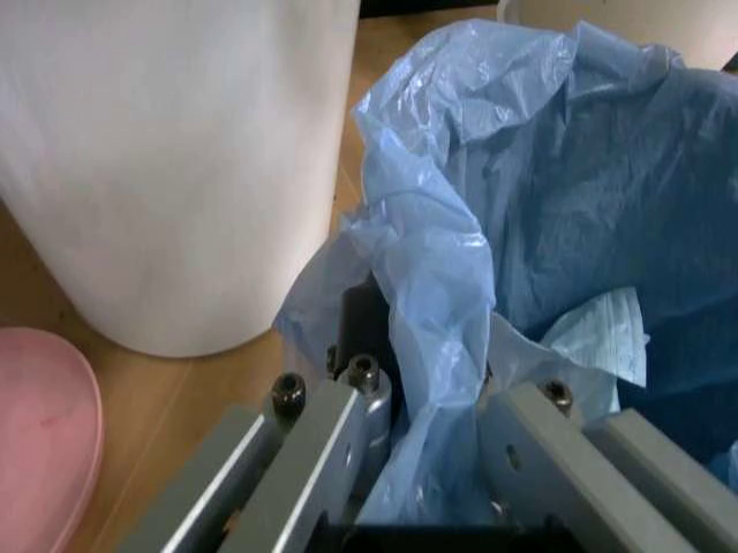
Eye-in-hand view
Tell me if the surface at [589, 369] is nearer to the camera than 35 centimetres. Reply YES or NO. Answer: YES.
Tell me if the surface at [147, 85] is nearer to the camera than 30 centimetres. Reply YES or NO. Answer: YES.
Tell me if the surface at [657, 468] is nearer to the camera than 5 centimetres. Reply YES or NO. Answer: NO.
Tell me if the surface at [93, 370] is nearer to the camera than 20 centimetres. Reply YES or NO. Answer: NO.
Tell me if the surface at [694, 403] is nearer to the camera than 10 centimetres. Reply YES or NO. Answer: NO.
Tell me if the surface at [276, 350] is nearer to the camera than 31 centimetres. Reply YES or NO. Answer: NO.
